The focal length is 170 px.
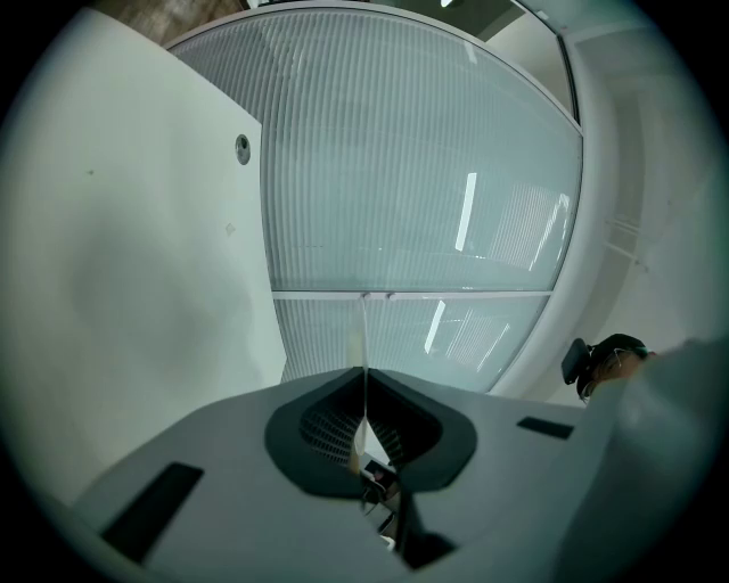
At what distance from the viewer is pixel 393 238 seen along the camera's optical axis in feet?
1.914

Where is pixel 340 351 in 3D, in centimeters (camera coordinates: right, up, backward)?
(-11.6, -29.4, -78.3)

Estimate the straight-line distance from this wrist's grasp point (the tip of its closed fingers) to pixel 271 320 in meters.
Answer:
0.517

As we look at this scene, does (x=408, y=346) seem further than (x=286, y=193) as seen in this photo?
Yes

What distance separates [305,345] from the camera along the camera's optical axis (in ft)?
2.429

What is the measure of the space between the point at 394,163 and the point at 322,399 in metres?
0.606

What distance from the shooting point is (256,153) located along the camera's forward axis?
31.8 cm

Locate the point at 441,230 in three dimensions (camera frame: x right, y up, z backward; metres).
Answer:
(0.285, 0.218, -0.588)

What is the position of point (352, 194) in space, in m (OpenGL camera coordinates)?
(-0.037, 0.299, -0.498)

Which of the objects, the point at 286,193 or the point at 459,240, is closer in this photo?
the point at 286,193

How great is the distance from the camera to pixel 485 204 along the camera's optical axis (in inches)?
21.80

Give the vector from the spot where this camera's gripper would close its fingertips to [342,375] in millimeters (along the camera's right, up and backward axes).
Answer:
(-21, 3, 16)

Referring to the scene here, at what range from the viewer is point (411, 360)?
88.4 centimetres

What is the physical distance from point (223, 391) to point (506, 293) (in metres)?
1.165

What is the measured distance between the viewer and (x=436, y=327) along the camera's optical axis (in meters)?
0.802

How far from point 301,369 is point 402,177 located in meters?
0.947

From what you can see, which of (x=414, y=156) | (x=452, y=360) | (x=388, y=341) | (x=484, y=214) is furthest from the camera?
(x=452, y=360)

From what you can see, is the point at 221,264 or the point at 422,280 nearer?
the point at 221,264

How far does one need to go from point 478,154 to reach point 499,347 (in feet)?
3.880

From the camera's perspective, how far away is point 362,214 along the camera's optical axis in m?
0.533

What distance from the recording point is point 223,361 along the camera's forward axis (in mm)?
260

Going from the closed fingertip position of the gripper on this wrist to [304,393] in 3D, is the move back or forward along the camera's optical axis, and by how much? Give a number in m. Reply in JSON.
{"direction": "back", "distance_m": 0.038}

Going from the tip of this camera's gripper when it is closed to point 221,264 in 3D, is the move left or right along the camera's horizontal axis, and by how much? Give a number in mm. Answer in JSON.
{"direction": "left", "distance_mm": 275}

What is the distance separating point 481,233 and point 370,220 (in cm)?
46.5

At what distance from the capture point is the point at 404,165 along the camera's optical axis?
1.546 feet

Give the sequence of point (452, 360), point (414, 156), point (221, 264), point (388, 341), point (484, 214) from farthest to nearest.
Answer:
point (452, 360), point (388, 341), point (484, 214), point (414, 156), point (221, 264)

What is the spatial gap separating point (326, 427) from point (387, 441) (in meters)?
0.041
